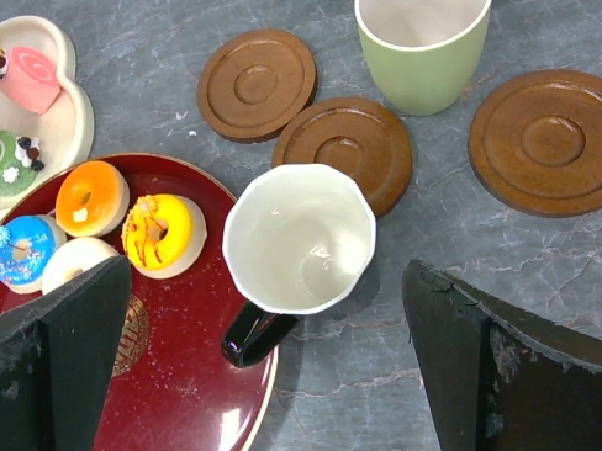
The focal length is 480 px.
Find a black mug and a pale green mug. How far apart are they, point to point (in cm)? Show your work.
Black mug: at (297, 242), depth ~ 32.3 cm
Pale green mug: at (424, 20), depth ~ 35.4 cm
Gap in the image plane ~ 18.7 cm
Depth gap = 35.4 - 32.3 = 3.1 cm
Total distance = sqrt(gap in the image plane**2 + depth gap**2) = sqrt(18.7**2 + 3.1**2) = 19.0 cm
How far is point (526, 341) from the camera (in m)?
0.083
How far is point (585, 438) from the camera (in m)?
0.065
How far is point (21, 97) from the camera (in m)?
0.481
